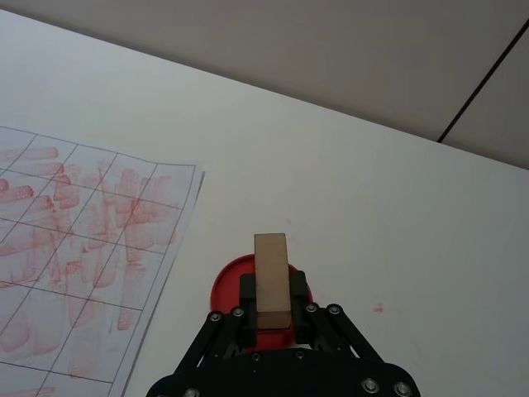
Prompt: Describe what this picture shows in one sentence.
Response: A black gripper holds a light wooden block over a round red object on a white table, beside a gridded sheet of paper covered in faint red marks.

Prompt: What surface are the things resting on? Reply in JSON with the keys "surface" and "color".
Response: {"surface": "table", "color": "white"}

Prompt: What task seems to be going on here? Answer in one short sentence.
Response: The gripper seems to be inking a wooden stamp on a red pad to mark a sheet of paper with a grid.

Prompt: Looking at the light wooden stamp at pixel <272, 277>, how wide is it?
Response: 1.7 centimetres.

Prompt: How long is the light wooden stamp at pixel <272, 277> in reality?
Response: 5.0 centimetres.

